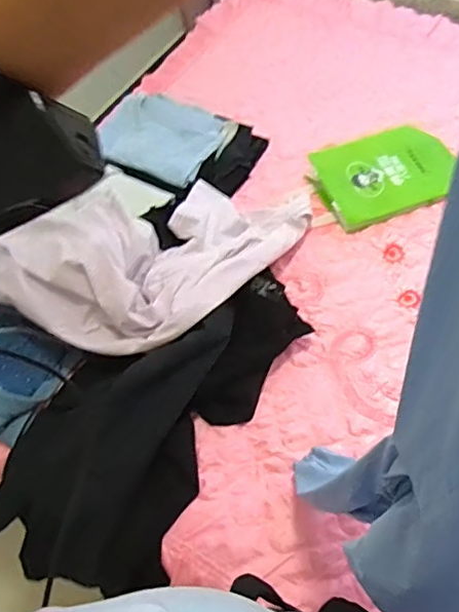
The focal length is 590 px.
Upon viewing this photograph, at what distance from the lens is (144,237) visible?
1.13 metres

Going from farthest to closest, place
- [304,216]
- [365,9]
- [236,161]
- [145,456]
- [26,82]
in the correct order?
[365,9] → [236,161] → [304,216] → [145,456] → [26,82]

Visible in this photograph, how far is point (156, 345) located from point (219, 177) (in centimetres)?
52.5

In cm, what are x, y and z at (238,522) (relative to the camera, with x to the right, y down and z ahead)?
(1.5, 34.6, 91.7)

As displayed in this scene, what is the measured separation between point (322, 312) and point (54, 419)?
0.53 metres

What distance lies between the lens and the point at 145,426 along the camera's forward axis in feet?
3.16

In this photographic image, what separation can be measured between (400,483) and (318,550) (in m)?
0.42

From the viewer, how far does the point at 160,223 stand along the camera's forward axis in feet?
3.85

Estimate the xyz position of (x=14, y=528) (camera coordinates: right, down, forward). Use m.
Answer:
(-0.380, 0.395, 1.037)

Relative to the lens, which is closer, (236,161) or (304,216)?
(304,216)

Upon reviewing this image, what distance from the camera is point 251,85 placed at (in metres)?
1.64

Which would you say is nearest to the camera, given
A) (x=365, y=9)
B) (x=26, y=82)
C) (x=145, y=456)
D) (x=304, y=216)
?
(x=26, y=82)

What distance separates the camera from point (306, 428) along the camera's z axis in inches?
39.82

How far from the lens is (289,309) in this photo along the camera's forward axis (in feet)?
3.50

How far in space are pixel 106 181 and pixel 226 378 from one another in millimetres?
471

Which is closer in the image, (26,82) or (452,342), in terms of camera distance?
(26,82)

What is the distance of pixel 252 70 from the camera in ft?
5.54

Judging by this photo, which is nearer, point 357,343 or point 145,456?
point 145,456

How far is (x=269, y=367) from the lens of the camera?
3.542ft

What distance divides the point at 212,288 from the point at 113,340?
0.19 m

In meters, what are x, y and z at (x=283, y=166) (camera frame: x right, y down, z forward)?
(0.129, -0.322, 1.405)

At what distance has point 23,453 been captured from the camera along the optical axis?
1032 millimetres

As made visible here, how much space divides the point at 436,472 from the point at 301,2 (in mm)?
1730
